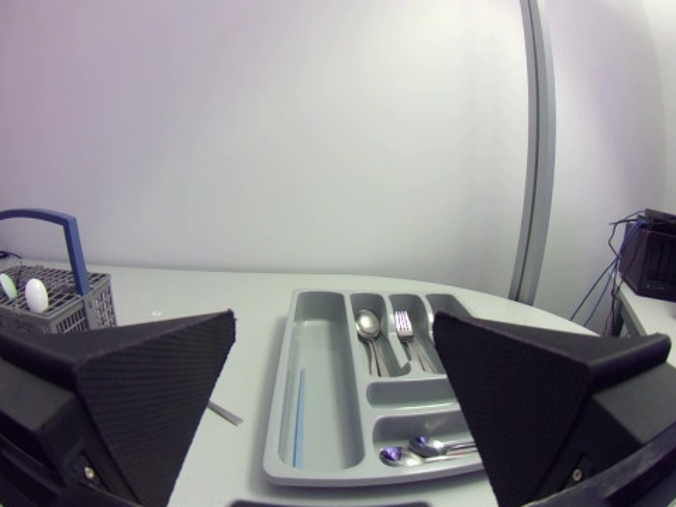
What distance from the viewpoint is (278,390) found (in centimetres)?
29.4

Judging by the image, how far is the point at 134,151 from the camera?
0.679 meters

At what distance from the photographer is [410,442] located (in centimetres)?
26.7

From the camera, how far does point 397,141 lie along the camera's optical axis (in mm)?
773

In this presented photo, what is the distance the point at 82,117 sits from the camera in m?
0.620

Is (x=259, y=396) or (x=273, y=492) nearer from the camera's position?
(x=273, y=492)

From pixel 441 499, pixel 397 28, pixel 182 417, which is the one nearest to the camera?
pixel 182 417

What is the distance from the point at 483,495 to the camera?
0.661 feet

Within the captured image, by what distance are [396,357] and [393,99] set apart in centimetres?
63.1

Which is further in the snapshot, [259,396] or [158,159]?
[158,159]

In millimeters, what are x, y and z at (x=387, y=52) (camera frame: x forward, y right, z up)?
(704, 130, 516)

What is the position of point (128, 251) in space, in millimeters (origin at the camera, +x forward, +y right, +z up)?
(746, -573, -1)

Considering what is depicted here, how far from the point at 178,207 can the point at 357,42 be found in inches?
24.48

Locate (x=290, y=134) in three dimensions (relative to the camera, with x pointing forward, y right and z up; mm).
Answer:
(732, -115, 287)

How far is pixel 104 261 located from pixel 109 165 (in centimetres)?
27.1

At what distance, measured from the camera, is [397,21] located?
68.0cm

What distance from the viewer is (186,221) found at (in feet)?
2.463

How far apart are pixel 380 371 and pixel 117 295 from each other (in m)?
0.551

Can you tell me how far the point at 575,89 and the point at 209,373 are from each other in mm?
1286

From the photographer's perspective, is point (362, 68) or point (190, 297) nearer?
point (190, 297)

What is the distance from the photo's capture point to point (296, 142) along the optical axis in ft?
2.427

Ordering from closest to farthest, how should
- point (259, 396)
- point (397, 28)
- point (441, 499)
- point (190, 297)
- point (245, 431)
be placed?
1. point (441, 499)
2. point (245, 431)
3. point (259, 396)
4. point (190, 297)
5. point (397, 28)

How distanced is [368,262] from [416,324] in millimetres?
357
